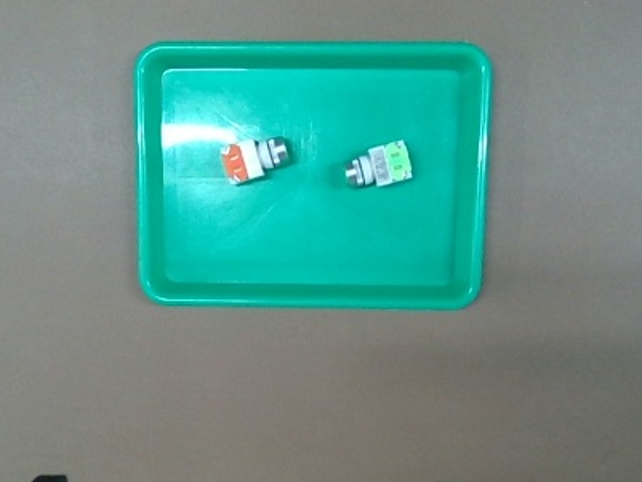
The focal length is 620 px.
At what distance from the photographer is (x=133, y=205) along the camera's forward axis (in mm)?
626

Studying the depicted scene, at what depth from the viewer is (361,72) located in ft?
2.03

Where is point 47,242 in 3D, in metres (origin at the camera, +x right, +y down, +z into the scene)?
(-0.283, 0.002, 0.627)

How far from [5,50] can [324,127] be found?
32.5 centimetres

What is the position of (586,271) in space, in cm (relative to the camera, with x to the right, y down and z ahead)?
(26.9, 3.2, 64.1)

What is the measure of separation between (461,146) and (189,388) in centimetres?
37.2

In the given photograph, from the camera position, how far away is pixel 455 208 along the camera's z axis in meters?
0.63

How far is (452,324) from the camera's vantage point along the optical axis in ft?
2.11

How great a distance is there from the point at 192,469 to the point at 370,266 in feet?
0.95

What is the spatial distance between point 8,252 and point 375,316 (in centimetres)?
38.5

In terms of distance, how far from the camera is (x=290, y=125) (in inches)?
24.53

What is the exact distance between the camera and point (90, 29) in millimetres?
612

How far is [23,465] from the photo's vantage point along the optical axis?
0.65m

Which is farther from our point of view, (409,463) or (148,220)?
(409,463)

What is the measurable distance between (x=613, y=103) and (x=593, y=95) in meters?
0.02

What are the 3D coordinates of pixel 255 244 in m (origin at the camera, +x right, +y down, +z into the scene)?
(-0.068, 0.004, 0.632)

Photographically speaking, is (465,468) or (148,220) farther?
(465,468)

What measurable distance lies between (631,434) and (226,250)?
469mm

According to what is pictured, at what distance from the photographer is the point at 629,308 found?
645 mm

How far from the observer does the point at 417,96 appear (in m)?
0.62
